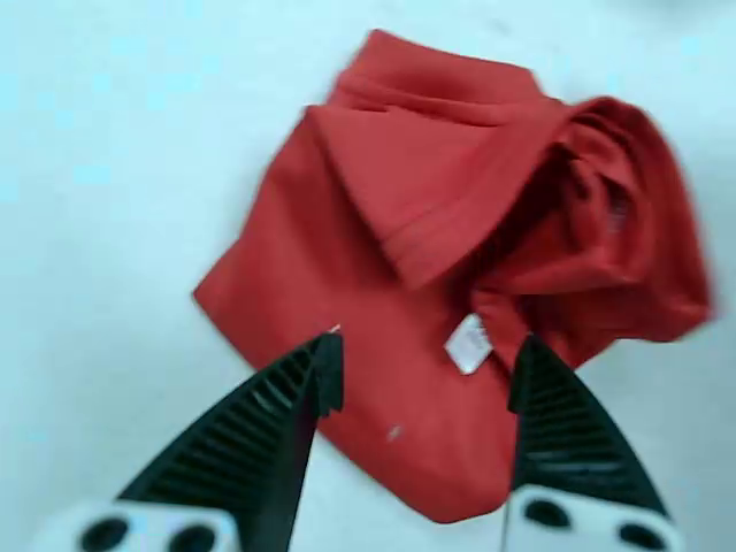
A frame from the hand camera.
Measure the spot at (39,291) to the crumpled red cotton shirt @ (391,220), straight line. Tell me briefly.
Around 171 millimetres, point to point.

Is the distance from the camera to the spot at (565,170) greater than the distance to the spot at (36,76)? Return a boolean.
False

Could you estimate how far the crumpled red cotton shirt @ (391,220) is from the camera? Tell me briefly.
Maybe 201 millimetres.

